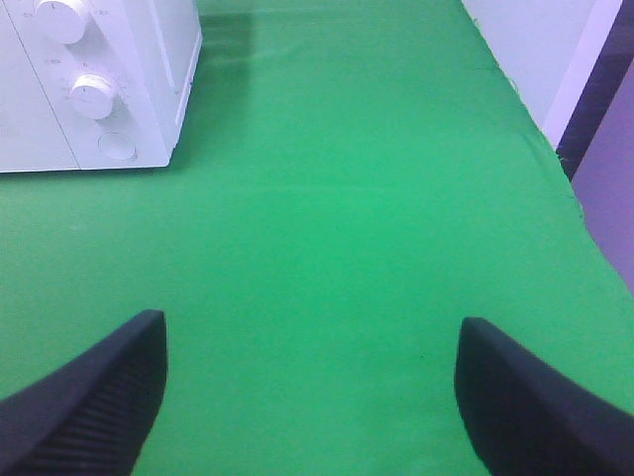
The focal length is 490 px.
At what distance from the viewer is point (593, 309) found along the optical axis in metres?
0.41

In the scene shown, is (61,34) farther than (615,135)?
No

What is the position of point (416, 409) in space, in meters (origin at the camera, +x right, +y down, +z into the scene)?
(0.070, 0.135, 0.354)

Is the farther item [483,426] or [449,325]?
[449,325]

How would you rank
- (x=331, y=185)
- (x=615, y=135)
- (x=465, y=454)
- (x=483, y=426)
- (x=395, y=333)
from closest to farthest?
(x=483, y=426) → (x=465, y=454) → (x=395, y=333) → (x=331, y=185) → (x=615, y=135)

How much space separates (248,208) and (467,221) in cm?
21.4

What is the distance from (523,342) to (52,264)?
0.41 meters

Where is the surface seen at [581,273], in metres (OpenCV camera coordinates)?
(0.228, 0.047, 0.434)

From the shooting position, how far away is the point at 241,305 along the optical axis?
0.41 metres

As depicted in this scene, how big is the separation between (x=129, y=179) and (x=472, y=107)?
0.41 m

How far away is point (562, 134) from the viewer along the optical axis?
58.0 centimetres

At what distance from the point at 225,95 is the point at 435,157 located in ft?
0.91

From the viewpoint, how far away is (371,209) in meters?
0.49

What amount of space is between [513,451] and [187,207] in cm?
43.8

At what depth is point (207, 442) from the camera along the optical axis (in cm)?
34.2

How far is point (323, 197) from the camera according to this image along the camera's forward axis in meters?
0.50

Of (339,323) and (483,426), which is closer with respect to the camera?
(483,426)

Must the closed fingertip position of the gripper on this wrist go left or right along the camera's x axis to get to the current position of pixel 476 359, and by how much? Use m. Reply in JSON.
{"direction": "right", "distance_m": 0.035}

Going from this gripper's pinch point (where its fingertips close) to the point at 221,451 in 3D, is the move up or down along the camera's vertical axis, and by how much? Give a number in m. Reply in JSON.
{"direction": "down", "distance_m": 0.126}

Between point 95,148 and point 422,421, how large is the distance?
39.6 cm

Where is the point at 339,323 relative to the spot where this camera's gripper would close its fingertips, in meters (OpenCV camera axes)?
(0.017, 0.053, 0.281)

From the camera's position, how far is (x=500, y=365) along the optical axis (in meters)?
0.10

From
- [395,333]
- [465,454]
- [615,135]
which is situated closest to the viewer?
[465,454]

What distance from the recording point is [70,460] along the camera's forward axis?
7.2 cm

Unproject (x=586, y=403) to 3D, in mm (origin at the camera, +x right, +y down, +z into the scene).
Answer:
(45, 30, 83)

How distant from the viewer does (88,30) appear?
41.6cm

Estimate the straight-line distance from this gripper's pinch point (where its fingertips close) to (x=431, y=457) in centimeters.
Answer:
25.9
